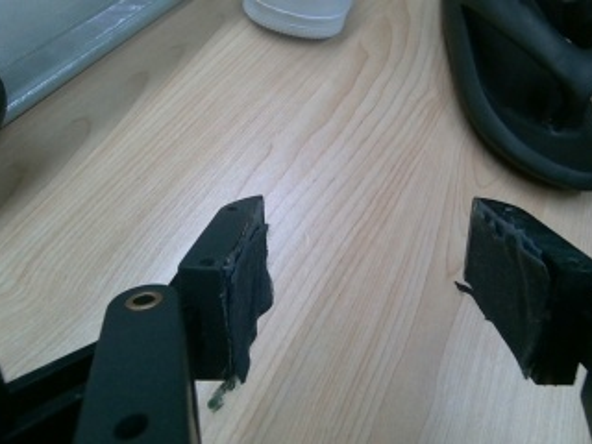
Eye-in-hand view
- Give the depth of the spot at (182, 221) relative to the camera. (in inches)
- 8.4 inches
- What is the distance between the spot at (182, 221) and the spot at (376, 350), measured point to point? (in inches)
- 4.7 inches
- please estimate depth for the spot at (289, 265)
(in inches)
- 8.3 inches
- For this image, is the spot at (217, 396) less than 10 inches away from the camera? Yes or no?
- yes
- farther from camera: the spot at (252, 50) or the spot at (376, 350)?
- the spot at (252, 50)
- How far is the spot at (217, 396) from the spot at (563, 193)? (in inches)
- 10.4 inches
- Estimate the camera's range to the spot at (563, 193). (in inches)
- 10.7 inches
